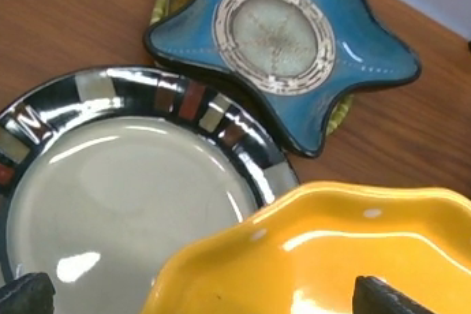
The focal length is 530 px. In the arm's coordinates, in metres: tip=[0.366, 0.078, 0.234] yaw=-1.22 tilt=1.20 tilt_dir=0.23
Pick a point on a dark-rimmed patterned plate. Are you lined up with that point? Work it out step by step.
Dark-rimmed patterned plate: at (115, 223)
Going straight down, the gripper lands at: (175, 303)
Offset right in the image ~ -0.006 m
Offset up in the image ~ 0.071 m
Image right, in the arm's axes = (cos(yaw), sin(yaw)) = (cos(-1.22), sin(-1.22)) = (0.344, -0.939)
Image up, in the arm's axes = (-sin(yaw), cos(yaw)) = (0.939, 0.344)
Move = offset right * image right + offset up * image up = -0.006 * (0.344, -0.939) + 0.071 * (0.939, 0.344) = (0.065, 0.030) m
Goal = tip + move = (0.366, 0.078) + (0.065, 0.030) = (0.431, 0.108) m
Length of the move = sqrt(0.065**2 + 0.030**2) = 0.072 m
Lined up (within 0.02 m)? 0.072 >= 0.02, so no
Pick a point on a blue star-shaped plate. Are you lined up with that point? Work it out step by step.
Blue star-shaped plate: at (277, 23)
Going straight down, the gripper lands at: (175, 303)
Offset right in the image ~ 0.109 m
Offset up in the image ~ 0.250 m
Image right, in the arm's axes = (cos(yaw), sin(yaw)) = (cos(-1.22), sin(-1.22)) = (0.344, -0.939)
Image up, in the arm's axes = (-sin(yaw), cos(yaw)) = (0.939, 0.344)
Move = offset right * image right + offset up * image up = 0.109 * (0.344, -0.939) + 0.250 * (0.939, 0.344) = (0.272, -0.016) m
Goal = tip + move = (0.366, 0.078) + (0.272, -0.016) = (0.638, 0.062) m
Length of the move = sqrt(0.272**2 + (-0.016)**2) = 0.272 m
Lined up (within 0.02 m)? 0.272 >= 0.02, so no
